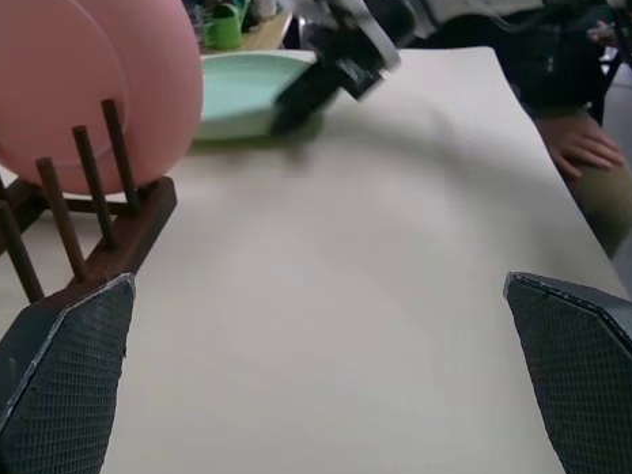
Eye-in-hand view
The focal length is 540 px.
farther one between the surface at (x=400, y=333) and the surface at (x=53, y=372): surface at (x=400, y=333)
camera depth of the surface at (x=579, y=118) (inches): 37.6
the surface at (x=473, y=137) distance to camera (inches): 18.3
